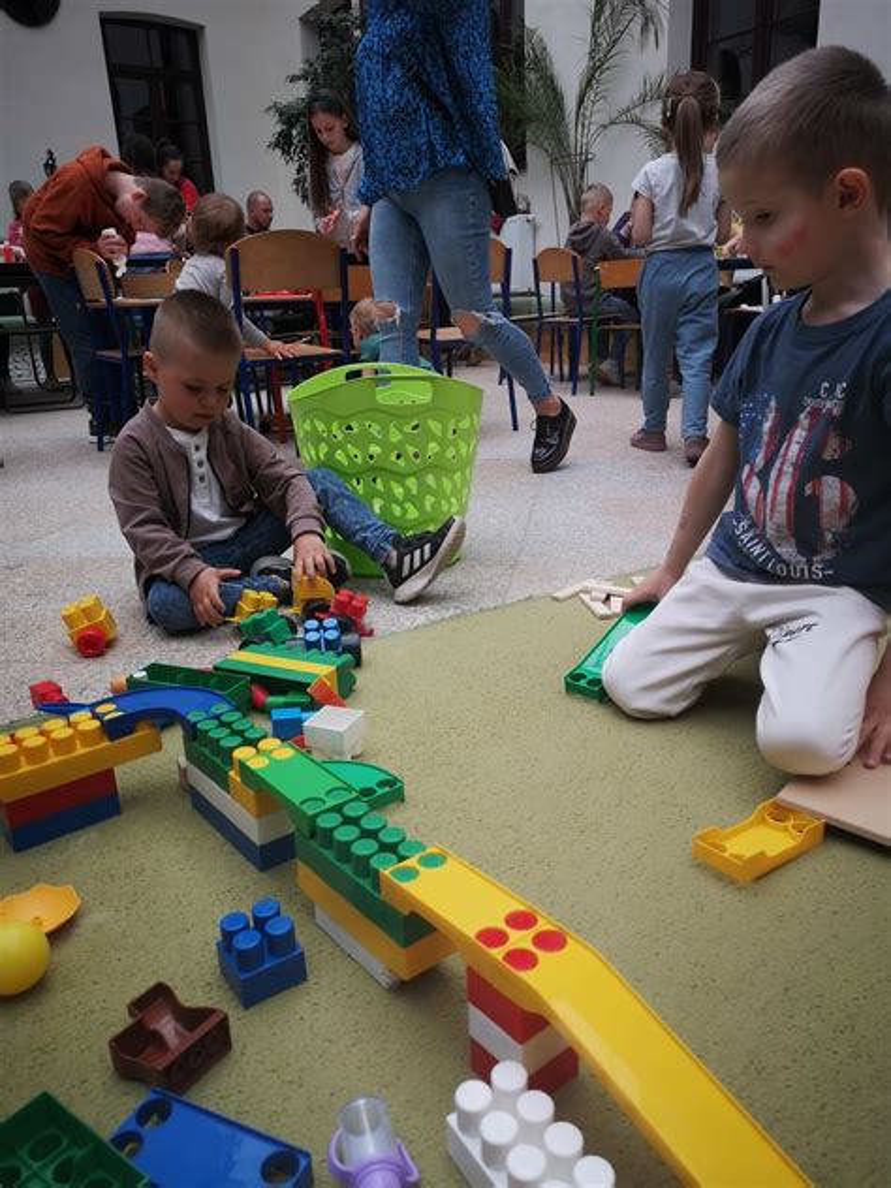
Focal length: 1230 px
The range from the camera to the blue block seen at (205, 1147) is 77.0 cm.
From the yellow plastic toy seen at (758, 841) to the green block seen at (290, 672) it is 53.8 cm.
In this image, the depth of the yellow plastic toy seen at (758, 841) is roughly 105.8 cm.
